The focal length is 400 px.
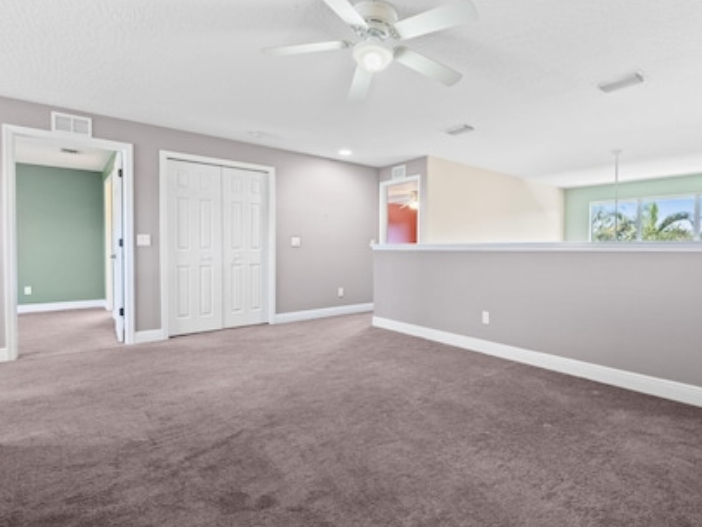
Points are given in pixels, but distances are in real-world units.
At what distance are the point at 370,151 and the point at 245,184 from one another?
1.80 meters

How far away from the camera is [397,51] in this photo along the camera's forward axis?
8.37 ft

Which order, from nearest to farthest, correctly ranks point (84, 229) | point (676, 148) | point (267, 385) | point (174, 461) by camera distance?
point (174, 461) < point (267, 385) < point (676, 148) < point (84, 229)

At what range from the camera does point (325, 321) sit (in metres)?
5.87

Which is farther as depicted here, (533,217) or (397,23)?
(533,217)

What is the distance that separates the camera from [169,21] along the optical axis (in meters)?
2.70

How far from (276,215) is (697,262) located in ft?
15.8

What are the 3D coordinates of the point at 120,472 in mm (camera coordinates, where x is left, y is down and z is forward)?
(1027, 950, 2026)

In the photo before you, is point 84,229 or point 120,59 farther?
point 84,229

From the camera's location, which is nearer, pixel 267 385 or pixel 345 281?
pixel 267 385

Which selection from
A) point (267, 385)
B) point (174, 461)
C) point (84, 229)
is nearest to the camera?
point (174, 461)

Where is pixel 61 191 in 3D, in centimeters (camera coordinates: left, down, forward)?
(475, -124, 738)

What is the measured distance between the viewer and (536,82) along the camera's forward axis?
3.27 metres

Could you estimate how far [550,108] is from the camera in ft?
12.7

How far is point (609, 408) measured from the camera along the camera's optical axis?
242cm

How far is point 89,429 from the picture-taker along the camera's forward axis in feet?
8.28

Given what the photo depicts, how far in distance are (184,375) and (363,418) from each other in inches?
69.4

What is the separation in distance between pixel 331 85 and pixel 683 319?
331 centimetres

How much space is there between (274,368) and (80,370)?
1.64 metres

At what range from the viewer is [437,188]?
6180mm

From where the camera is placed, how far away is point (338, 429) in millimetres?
2342

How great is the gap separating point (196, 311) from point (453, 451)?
407cm

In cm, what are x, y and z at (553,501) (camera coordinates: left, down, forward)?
(-84, 96, 157)
